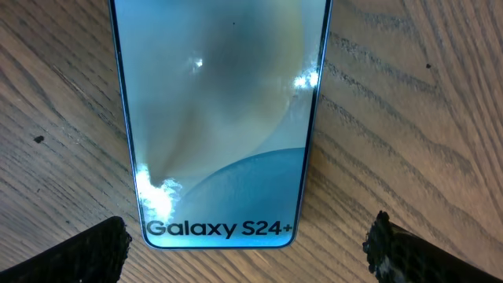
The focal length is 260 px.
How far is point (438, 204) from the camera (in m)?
0.141
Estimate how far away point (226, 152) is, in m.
0.108
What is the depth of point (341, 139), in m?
0.120
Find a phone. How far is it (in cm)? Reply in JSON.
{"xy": [221, 57], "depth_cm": 9.4}
